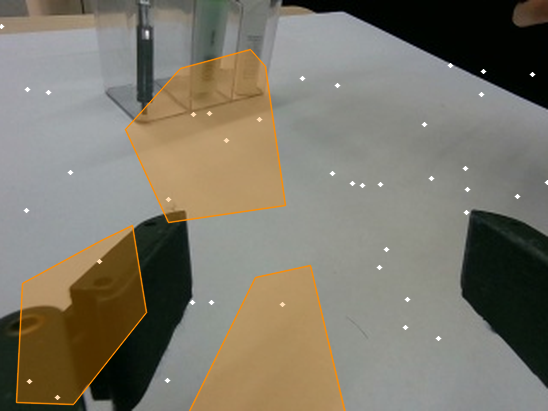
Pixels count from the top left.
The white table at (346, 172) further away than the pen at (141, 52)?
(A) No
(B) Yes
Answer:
(B) Yes
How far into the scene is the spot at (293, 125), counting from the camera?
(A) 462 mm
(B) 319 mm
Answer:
(B) 319 mm
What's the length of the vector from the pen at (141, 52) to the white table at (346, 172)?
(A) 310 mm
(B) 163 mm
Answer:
(B) 163 mm
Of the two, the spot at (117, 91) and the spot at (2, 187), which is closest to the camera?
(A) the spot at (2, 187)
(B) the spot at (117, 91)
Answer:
(A) the spot at (2, 187)
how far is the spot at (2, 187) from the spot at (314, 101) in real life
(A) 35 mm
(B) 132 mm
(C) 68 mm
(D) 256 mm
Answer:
(D) 256 mm
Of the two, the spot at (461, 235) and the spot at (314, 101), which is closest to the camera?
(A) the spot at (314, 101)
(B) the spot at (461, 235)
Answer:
(B) the spot at (461, 235)
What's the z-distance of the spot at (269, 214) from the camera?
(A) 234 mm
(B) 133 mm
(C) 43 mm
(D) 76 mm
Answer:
(A) 234 mm
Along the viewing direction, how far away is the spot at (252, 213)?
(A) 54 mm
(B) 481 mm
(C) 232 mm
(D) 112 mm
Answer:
(C) 232 mm
